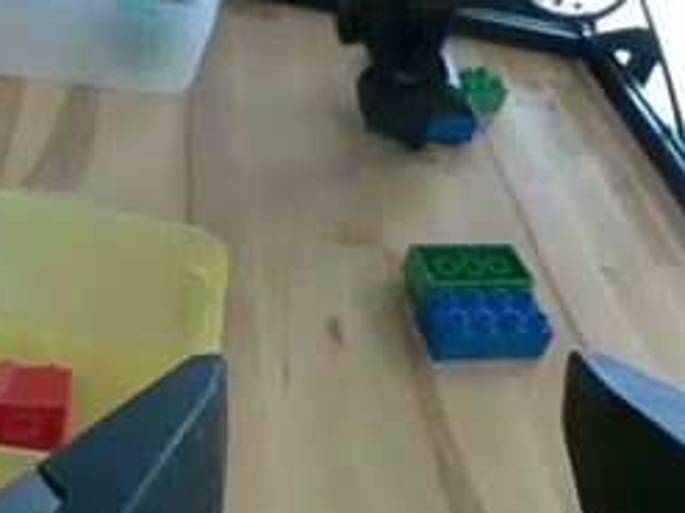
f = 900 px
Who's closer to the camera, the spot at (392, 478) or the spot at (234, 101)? The spot at (392, 478)
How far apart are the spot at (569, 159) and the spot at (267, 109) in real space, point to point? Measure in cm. ~22.2 cm
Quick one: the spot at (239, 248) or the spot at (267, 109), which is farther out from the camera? The spot at (267, 109)
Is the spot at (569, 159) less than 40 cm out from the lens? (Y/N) N
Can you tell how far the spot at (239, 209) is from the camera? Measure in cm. ~50.6 cm
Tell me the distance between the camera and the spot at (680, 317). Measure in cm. ~53.9 cm
